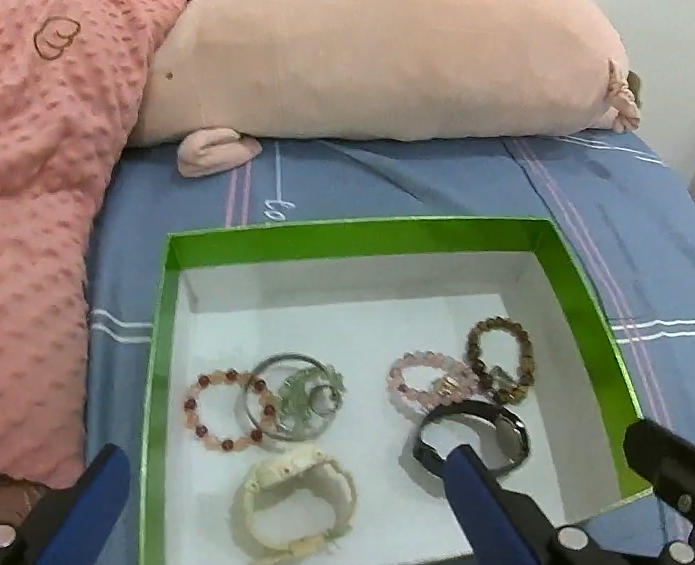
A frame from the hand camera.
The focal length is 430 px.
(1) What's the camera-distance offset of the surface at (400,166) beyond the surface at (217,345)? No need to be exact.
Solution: 14 cm.
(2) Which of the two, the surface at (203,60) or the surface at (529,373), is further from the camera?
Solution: The surface at (203,60).
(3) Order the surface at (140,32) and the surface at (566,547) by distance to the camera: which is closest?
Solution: The nearer one is the surface at (566,547).
